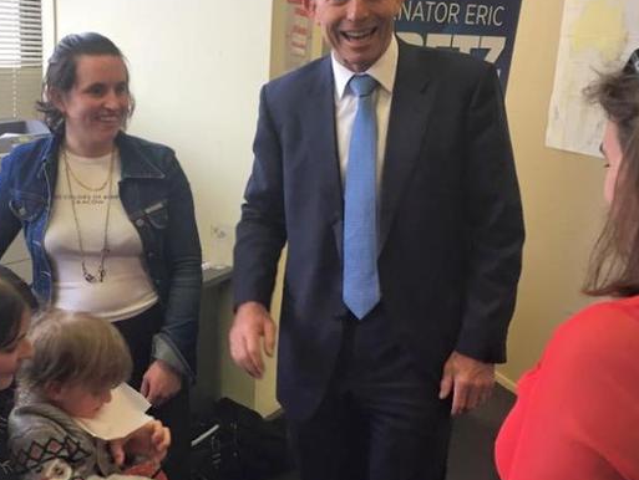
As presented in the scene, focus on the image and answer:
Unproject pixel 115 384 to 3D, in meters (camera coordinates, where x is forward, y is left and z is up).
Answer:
(1.37, 0.39, -0.28)

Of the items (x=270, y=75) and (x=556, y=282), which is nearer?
(x=270, y=75)

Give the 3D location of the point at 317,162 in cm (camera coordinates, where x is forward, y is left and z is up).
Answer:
(147, 1, 16)

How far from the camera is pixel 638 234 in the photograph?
29.7 inches

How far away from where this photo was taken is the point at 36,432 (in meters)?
1.23

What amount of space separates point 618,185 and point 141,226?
112cm

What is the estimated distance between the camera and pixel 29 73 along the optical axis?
10.2ft

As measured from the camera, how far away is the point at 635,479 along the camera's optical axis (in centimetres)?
69

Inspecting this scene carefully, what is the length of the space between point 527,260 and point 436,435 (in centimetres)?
200

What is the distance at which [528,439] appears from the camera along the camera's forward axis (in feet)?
2.49

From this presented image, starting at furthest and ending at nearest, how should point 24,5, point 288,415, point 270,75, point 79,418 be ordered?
point 24,5
point 270,75
point 288,415
point 79,418

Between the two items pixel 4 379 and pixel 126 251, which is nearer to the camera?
pixel 4 379

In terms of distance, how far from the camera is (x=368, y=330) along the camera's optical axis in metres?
1.47

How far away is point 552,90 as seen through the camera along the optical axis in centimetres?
311

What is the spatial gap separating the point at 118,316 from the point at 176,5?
4.74 ft

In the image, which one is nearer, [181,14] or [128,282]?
[128,282]

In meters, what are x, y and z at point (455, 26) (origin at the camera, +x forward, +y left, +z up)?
(2.12, -0.40, 0.63)

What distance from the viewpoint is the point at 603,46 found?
111 inches

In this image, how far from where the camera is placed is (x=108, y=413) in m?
1.38

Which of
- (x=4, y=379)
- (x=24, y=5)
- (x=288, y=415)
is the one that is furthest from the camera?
(x=24, y=5)

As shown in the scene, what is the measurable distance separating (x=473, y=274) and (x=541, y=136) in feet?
6.36

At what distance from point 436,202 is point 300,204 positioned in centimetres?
28

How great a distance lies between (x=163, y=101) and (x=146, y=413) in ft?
4.99
